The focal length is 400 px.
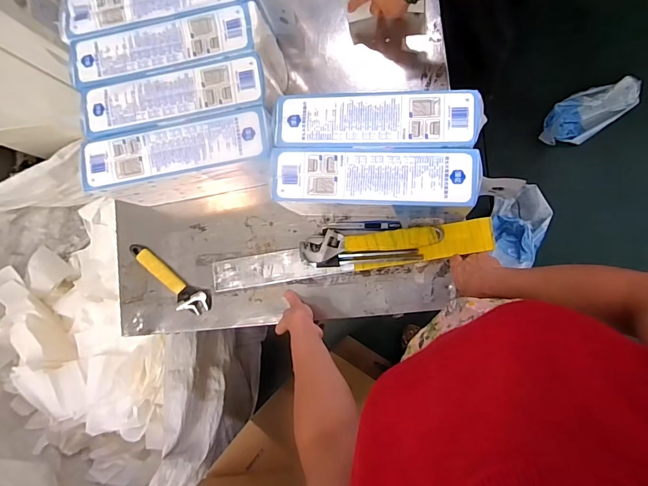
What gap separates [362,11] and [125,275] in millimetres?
698

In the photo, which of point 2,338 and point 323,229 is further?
point 2,338

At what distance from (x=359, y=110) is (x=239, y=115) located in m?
0.198

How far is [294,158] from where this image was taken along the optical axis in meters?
0.638

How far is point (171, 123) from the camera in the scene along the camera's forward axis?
0.687m

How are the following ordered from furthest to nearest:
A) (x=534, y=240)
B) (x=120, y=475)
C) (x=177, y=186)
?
(x=120, y=475) → (x=534, y=240) → (x=177, y=186)

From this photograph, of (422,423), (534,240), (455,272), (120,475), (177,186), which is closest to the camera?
(422,423)

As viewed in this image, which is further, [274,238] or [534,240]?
[534,240]

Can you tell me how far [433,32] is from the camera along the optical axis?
0.745m

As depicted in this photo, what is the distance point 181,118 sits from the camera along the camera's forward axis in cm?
68.6

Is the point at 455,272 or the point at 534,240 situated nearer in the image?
the point at 455,272

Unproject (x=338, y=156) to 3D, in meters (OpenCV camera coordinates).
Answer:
(0.024, -0.136, 0.622)

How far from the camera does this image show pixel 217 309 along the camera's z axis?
31.97 inches

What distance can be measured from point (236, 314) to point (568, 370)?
2.160ft

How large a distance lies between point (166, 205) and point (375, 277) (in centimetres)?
45.0

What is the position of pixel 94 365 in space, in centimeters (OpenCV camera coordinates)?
(-76.5, 41.4, 143.2)

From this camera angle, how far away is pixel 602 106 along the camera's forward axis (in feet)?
4.091

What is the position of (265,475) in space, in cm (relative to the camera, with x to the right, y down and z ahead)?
(-11.9, 49.0, 85.3)

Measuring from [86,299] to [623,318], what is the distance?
1.610 metres

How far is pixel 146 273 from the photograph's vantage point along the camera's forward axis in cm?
84.3

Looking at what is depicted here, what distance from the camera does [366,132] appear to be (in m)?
0.612

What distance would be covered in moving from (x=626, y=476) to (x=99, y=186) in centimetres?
76.4

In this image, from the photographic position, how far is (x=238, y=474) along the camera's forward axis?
843mm
